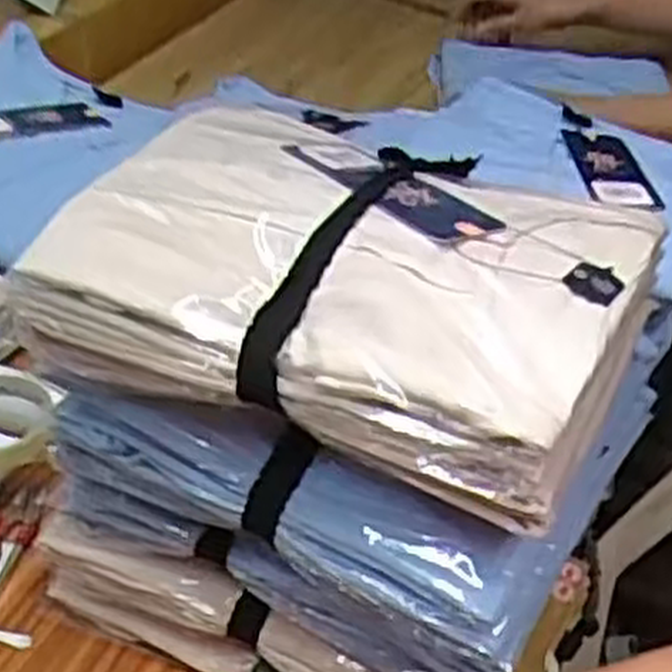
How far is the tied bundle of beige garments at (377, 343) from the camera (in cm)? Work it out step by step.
Edges: (68, 201), (616, 393)
Actual size ≈ 27.4 cm
Apparent size = sqrt((616 - 68)^2 + (393 - 201)^2) = 581 px
Focal length ≈ 1060 px
Distance from the camera = focal length * actual size / apparent size = 1060 * 27.4 / 581 = 50.0 cm
